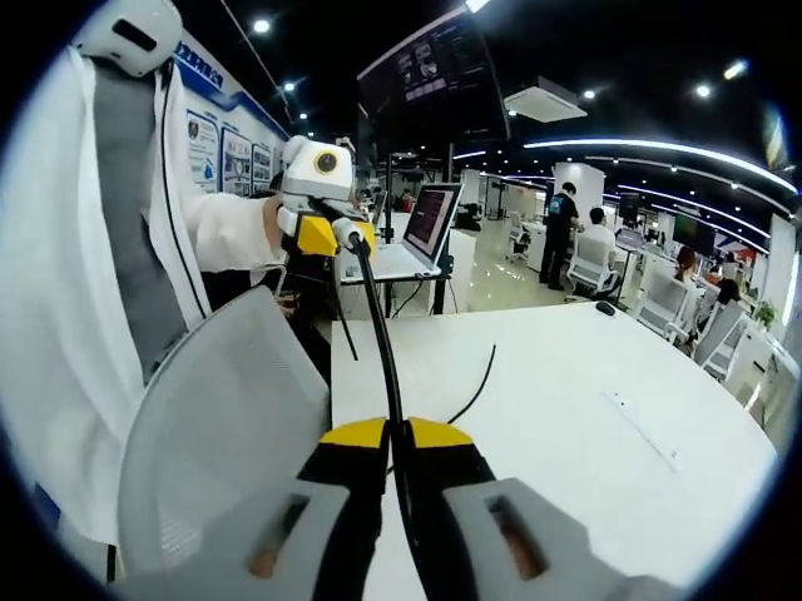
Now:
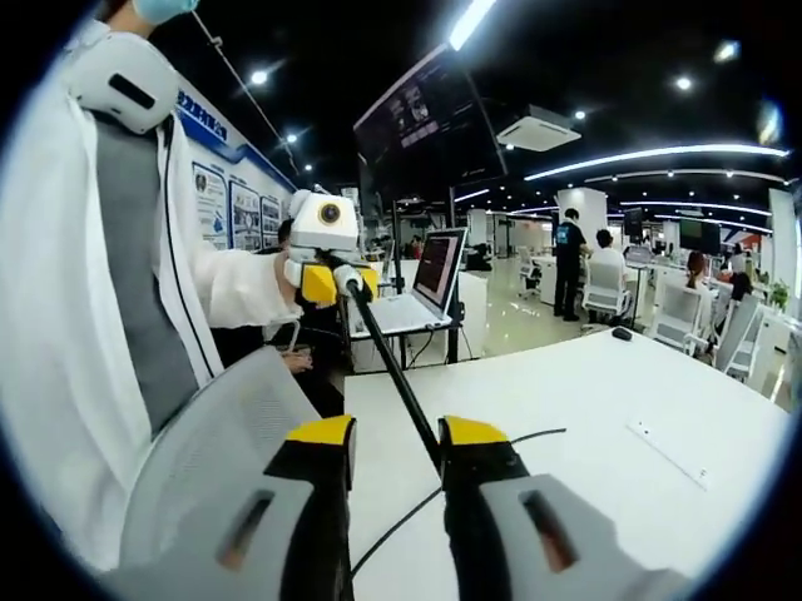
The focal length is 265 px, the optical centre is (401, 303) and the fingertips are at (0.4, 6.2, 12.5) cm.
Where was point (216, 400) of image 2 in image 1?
[208, 342]
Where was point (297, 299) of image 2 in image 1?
[284, 245]
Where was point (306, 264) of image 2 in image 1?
[303, 215]
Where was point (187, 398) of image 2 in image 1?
[177, 337]
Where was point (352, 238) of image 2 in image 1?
[346, 188]
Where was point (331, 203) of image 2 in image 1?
[328, 152]
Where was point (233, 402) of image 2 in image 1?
[225, 344]
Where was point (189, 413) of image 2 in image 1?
[181, 357]
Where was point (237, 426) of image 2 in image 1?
[228, 369]
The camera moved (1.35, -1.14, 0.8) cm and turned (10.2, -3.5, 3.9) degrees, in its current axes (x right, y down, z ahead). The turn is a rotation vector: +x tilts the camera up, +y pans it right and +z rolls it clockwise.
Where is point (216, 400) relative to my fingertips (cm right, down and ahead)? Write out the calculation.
In image 1: (208, 342)
Lens distortion: too large to triangulate
Estimated depth ≈ 24.0 cm
Right of the camera ≈ -21.7 cm
Down from the camera ≈ 11.4 cm
From the fingertips = (right, down, depth) - fingertips = (-21.7, 11.4, 24.0) - (0.4, 6.2, 12.5) = (-22.1, 5.2, 11.5) cm
Would the fingertips close on that exact spot? no
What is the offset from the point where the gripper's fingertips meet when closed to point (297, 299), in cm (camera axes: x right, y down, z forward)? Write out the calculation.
In image 1: (284, 245)
Lens distortion: too large to triangulate
Estimated depth ≈ 33.4 cm
Right of the camera ≈ -13.8 cm
Down from the camera ≈ -0.4 cm
From the fingertips = (right, down, depth) - fingertips = (-13.8, -0.4, 33.4) - (0.4, 6.2, 12.5) = (-14.2, -6.6, 20.9) cm
Would the fingertips close on that exact spot? no
